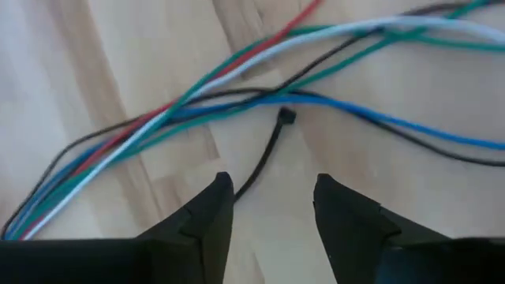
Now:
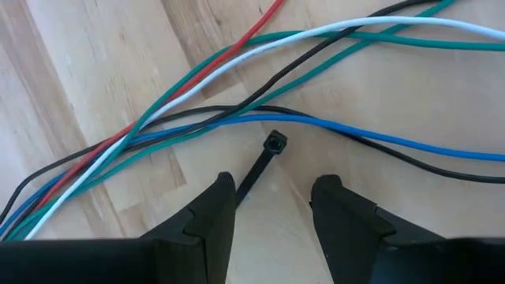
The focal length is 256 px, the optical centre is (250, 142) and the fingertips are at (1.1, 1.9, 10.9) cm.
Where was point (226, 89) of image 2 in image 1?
[263, 74]
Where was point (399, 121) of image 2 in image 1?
[415, 110]
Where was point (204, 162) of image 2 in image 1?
[238, 138]
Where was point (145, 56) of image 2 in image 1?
[191, 42]
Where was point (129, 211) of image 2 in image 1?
[163, 182]
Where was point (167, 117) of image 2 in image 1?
[207, 96]
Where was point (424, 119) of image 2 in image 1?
[438, 109]
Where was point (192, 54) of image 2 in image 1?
[234, 41]
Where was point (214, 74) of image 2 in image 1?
[252, 60]
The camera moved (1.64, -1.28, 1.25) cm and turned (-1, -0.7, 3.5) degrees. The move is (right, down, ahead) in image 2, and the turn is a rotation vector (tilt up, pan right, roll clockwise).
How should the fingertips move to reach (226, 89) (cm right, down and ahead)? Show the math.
Same point in image 1: (263, 74)
Lens distortion: small
Corrected for the turn = (263, 74) rotated by (1, 0.7, -3.5) degrees = (262, 68)
Disparity in x = 262 − 226 = 36 px
Pixels from centre = 262 − 250 = 12 px
Depth = (focal length × move right − pixels from centre × move ahead) / disparity = (256 × 1.64 − 12 × 1.25) / 36 = (419.84 − 15) / 36 = 404.84 / 36 = 11.2 cm
Right of the camera = (x − centre x) × depth / focal length = (226 − 250) × 11.2 / 256 = -1.0 cm
Down from the camera = (y − centre y) × depth / focal length = (89 − 142) × 11.2 / 256 = -2.3 cm
From the fingertips = (right, down, depth) − fingertips = (-1.0, -2.3, 11.2) − (1.1, 1.9, 10.9) = (-2.1, -4.2, 0.3) cm
Would closing now pinch that exact spot? no
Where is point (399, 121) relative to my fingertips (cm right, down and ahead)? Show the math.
Same point in image 1: (415, 110)
Lens distortion: small
Corrected for the turn = (415, 110) rotated by (1, 0.7, -3.5) degrees = (417, 95)
Disparity in y = 95 − 121 = -26 px
Pixels from centre = 95 − 142 = -47 px
Depth = (focal length × move down − pixels from centre × move ahead) / disparity = (256 × (-1.28) − (-47) × 1.25) / (-26) = (-327.68 − (-58.75)) / (-26) = -268.93 / (-26) = 10.3 cm
Right of the camera = (x − centre x) × depth / focal length = (399 − 250) × 10.3 / 256 = 6.0 cm
Down from the camera = (y − centre y) × depth / focal length = (121 − 142) × 10.3 / 256 = -0.8 cm
From the fingertips = (right, down, depth) − fingertips = (6.0, -0.8, 10.3) − (1.1, 1.9, 10.9) = (4.9, -2.7, -0.6) cm
Would closing now pinch that exact spot? no
